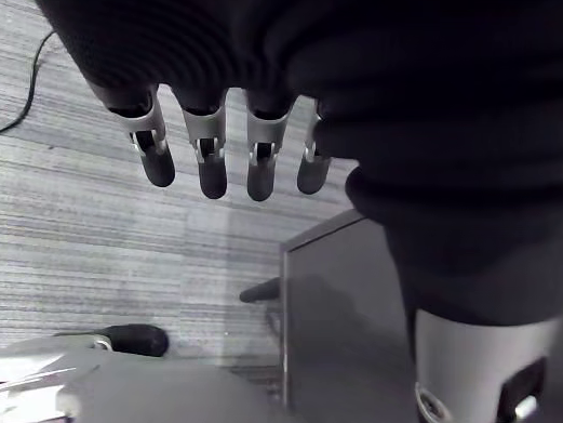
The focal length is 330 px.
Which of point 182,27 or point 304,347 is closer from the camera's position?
point 182,27

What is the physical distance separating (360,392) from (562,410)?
0.548 ft

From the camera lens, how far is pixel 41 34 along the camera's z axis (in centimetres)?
65.0

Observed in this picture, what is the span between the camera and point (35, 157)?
0.595 meters

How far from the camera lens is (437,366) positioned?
7.2 centimetres

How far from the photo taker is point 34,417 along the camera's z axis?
12.8 cm

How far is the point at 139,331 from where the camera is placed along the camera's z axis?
0.559 m

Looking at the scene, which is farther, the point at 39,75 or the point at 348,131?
the point at 39,75

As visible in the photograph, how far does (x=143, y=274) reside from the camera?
2.044 feet

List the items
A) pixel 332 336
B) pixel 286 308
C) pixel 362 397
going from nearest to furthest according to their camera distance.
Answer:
pixel 362 397, pixel 332 336, pixel 286 308

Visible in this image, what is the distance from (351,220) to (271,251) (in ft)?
1.417

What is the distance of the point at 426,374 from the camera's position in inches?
2.97

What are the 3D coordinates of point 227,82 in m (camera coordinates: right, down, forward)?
(-0.014, -0.033, 0.086)

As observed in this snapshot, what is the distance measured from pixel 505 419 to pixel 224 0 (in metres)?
0.102

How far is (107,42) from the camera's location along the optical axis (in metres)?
0.071

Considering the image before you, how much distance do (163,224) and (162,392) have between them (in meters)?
0.573

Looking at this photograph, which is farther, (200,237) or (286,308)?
(200,237)

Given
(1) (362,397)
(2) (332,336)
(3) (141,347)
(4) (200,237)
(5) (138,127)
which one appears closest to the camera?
(5) (138,127)

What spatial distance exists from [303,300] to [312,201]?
44.7 centimetres

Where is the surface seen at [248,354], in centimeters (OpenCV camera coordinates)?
(-7.1, 30.4, 66.9)

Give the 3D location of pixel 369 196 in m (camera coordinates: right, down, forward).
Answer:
(0.017, -0.003, 0.064)

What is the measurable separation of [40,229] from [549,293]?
699 mm

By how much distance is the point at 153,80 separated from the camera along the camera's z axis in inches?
3.36
